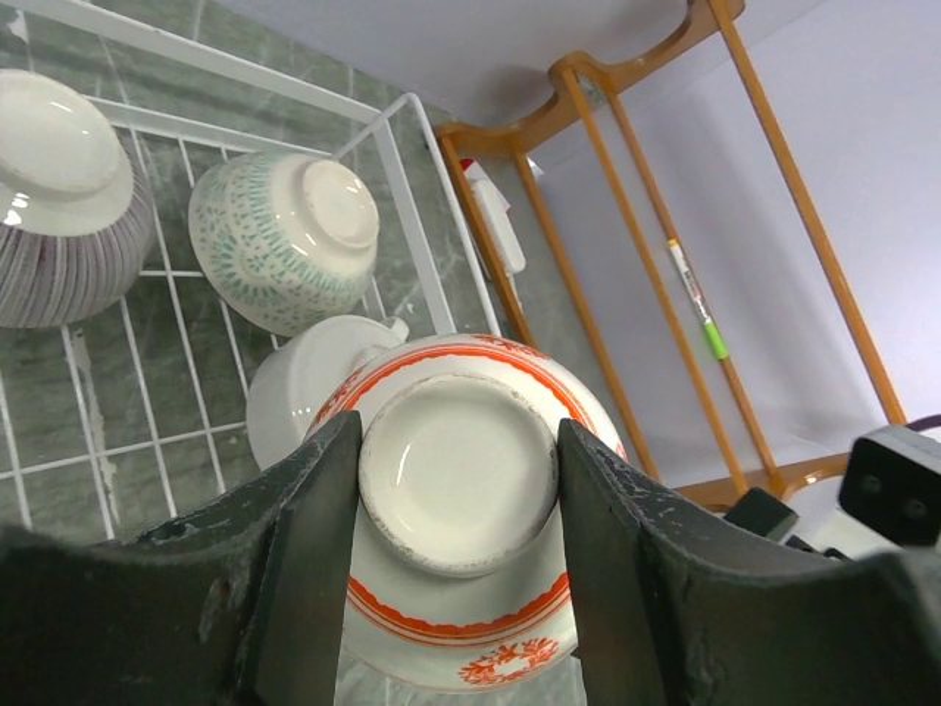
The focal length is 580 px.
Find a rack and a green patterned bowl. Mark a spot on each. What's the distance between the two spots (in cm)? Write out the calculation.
Rack: at (141, 124), depth ≈ 30.5 cm
Green patterned bowl: at (283, 224), depth ≈ 29.5 cm
Offset across the image ≈ 9.8 cm
Depth offset = 30.5 - 29.5 = 1.0 cm
Straight-line distance = sqrt(offset across the image^2 + depth offset^2) = sqrt(9.8^2 + 1.0^2) = 9.9 cm
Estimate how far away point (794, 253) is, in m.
0.659
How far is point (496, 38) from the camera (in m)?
0.581
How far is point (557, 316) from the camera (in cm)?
70.3
